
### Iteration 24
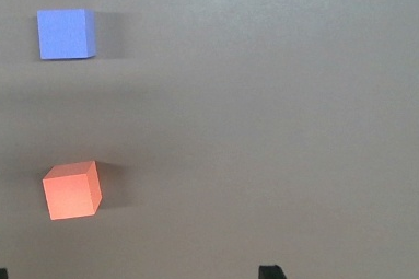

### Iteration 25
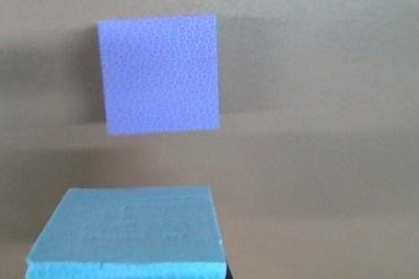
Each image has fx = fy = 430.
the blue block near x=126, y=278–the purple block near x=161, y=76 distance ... 109 mm
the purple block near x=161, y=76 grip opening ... 57 mm
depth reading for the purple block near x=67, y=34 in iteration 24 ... 523 mm
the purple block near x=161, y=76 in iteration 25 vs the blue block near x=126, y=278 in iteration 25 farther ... The purple block
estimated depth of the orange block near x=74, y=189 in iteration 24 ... 571 mm
